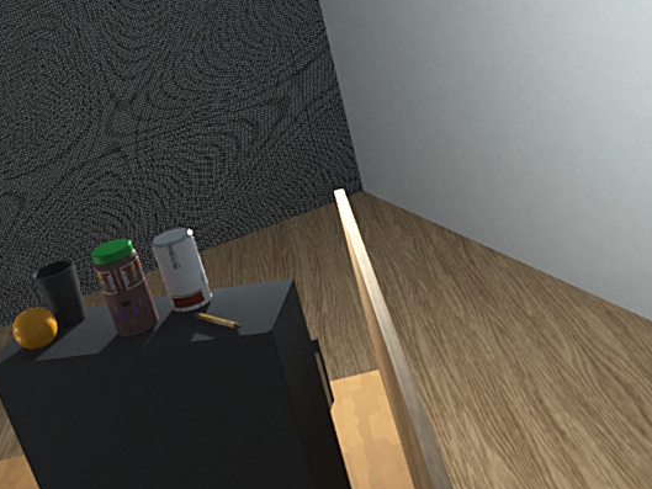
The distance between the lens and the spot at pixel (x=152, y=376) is 1.19 m.
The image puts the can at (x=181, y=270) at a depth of 1.22 m.
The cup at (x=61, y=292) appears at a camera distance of 1.27 m.
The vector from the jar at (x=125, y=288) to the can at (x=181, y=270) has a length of 0.09 m.
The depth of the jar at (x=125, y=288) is 1.17 m.
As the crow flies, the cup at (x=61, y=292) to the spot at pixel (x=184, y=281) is 0.22 m.
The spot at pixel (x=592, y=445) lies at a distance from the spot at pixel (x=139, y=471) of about 1.81 m.
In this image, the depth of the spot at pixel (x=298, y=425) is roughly 1.19 m.
